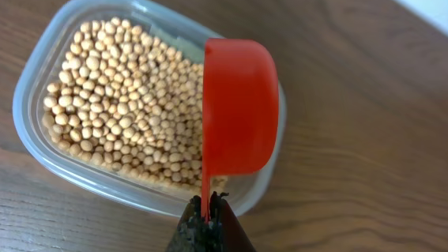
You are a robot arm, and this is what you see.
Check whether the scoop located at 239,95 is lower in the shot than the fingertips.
No.
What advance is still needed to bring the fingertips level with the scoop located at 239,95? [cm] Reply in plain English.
About 2.3 cm.
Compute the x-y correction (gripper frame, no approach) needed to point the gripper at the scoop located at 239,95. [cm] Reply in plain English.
It's 1.5 cm to the right and 4.2 cm up.
